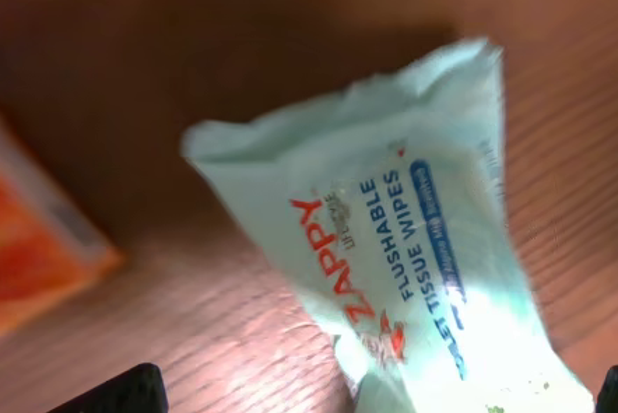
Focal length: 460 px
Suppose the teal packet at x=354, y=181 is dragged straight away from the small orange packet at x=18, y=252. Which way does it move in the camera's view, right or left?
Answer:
right
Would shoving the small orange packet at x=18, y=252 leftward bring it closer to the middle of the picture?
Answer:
no
